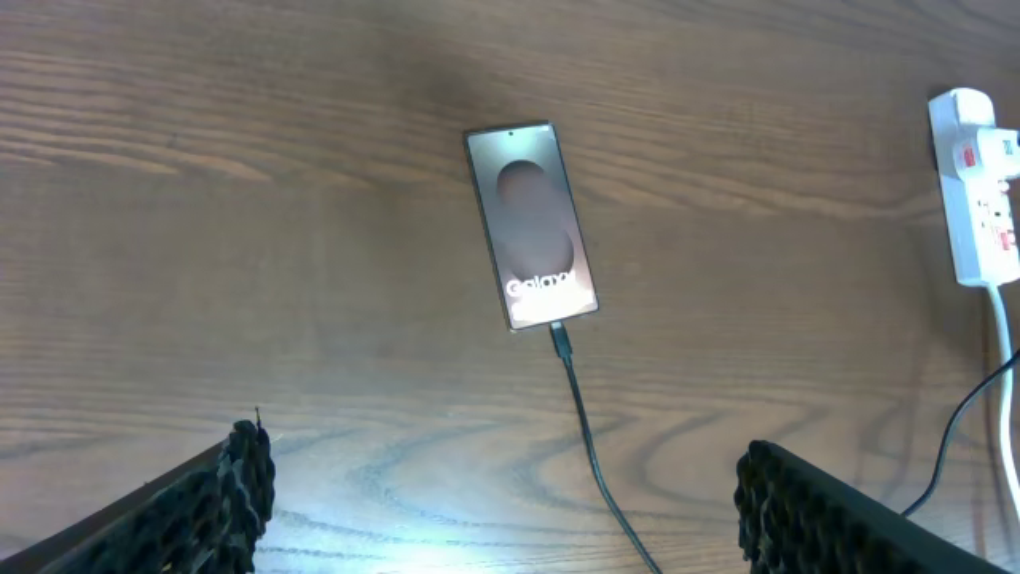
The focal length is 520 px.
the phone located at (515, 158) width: 2.9 inches
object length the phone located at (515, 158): 6.3 inches
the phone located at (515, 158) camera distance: 16.6 inches
